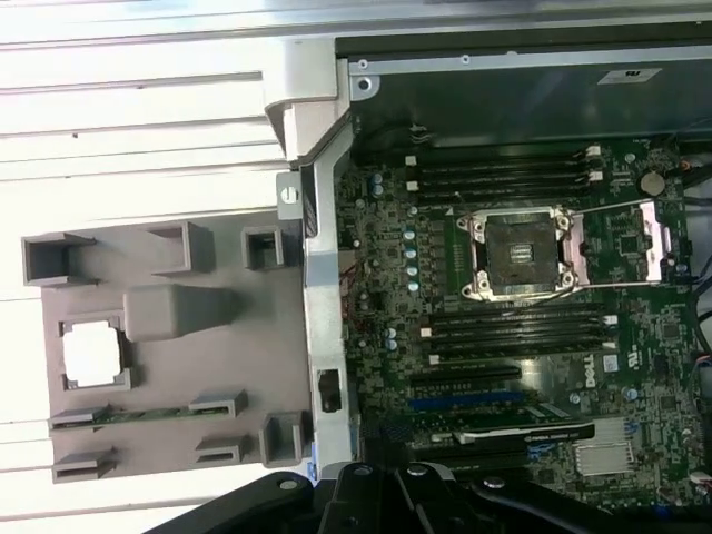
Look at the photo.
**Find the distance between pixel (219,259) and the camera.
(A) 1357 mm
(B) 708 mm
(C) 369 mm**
C

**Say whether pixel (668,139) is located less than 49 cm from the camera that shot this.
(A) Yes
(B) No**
A

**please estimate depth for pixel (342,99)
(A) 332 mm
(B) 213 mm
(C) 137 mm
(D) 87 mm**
B

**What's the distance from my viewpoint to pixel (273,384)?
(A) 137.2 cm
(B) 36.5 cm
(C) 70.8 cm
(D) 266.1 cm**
B

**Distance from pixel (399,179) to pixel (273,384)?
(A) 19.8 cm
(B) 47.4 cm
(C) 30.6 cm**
A

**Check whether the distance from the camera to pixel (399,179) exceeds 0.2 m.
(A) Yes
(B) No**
A

